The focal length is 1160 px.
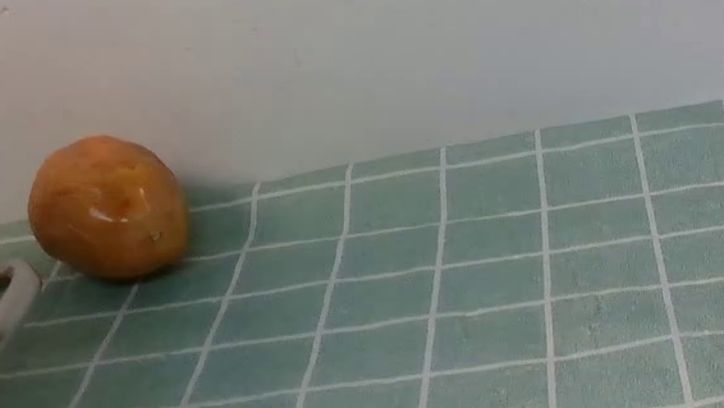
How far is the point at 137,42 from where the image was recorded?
0.55 meters

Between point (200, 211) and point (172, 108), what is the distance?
0.165ft

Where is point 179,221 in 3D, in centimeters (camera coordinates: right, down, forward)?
(-7.8, 0.8, 51.7)

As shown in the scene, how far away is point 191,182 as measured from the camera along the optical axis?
0.58 m

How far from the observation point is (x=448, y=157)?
1.818 ft

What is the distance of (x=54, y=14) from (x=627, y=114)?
264 millimetres

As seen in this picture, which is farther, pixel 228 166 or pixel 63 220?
pixel 228 166

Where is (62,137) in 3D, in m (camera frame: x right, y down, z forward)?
(-0.142, -0.031, 0.578)

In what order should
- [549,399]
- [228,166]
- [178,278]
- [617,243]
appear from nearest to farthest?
[549,399], [617,243], [178,278], [228,166]

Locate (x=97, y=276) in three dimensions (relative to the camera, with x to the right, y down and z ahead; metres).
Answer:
(-0.111, 0.032, 0.509)

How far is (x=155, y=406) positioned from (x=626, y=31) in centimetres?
26.2

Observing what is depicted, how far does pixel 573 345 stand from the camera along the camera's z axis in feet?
1.31

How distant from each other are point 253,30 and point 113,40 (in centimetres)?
6.4

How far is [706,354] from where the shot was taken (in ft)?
1.23

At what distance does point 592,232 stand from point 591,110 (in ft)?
0.33

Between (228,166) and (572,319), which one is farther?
(228,166)

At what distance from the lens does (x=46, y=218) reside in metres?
0.50

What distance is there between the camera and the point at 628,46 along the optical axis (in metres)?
0.52

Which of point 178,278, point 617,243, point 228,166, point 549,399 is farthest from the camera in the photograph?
point 228,166

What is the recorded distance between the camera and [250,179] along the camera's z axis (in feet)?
1.91

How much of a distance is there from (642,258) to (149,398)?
192 millimetres

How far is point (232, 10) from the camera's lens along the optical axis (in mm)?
533
